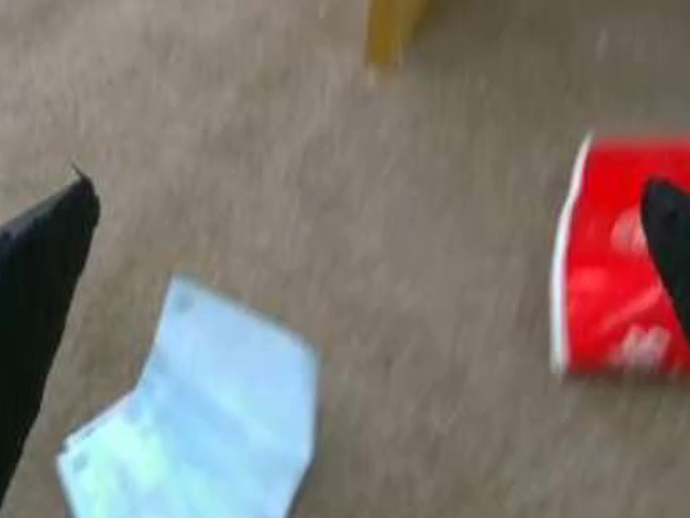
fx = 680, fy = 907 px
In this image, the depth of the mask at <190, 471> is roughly 11.5 inches.
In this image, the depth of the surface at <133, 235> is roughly 15.4 inches.
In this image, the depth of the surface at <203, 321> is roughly 12.4 inches.
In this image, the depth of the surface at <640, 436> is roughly 13.9 inches.
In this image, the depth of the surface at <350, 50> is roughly 21.1 inches.
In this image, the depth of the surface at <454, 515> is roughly 12.4 inches.
